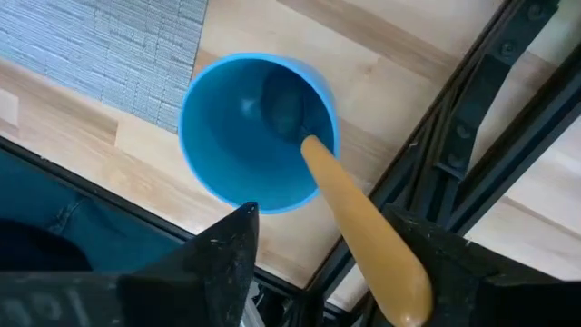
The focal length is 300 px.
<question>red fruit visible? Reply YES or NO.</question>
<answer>NO</answer>
<question>Which object, pixel [212, 82] or pixel [379, 227], has more distance to the camera?</question>
<answer>Between pixel [212, 82] and pixel [379, 227], the object deeper in the scene is pixel [212, 82].</answer>
<question>Locate a wooden spoon with one point.</question>
<answer>[358, 222]</answer>
